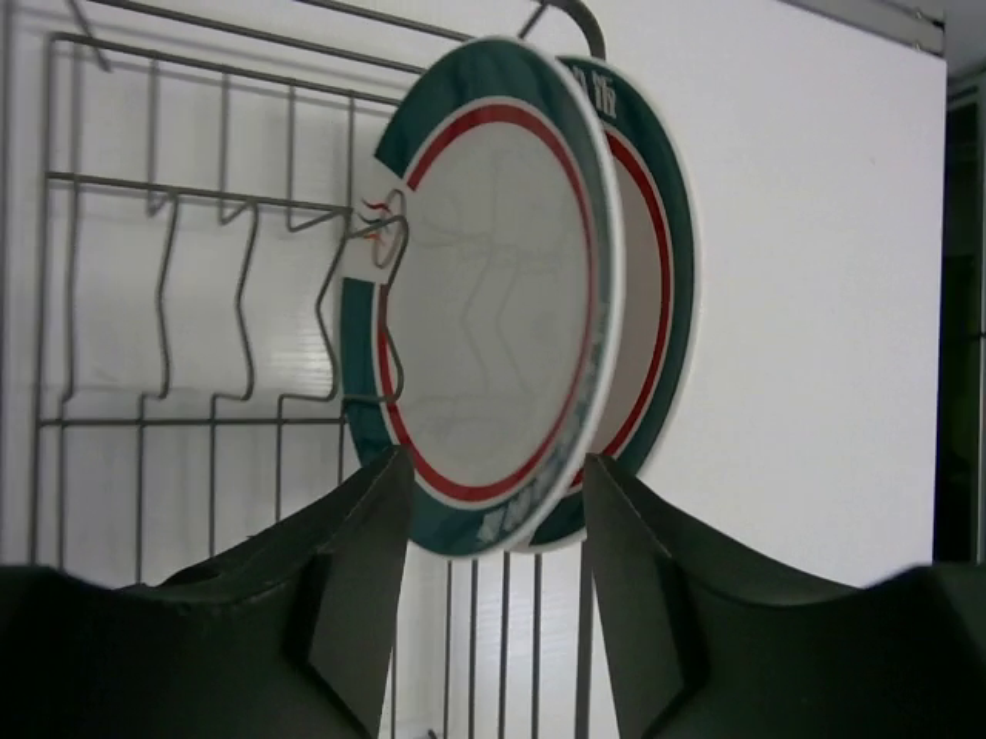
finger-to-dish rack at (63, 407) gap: 24.7 cm
